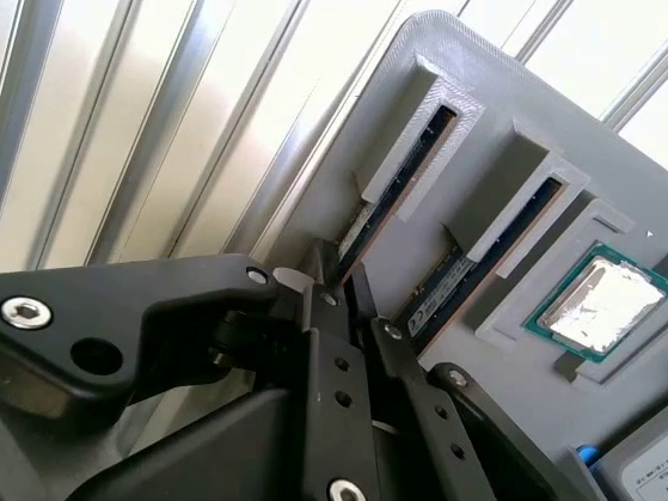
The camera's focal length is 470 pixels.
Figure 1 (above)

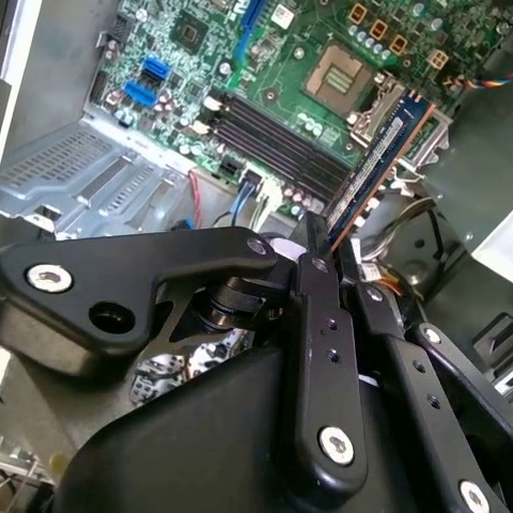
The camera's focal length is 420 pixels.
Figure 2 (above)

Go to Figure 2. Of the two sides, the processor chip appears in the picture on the right.
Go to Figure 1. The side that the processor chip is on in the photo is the right.
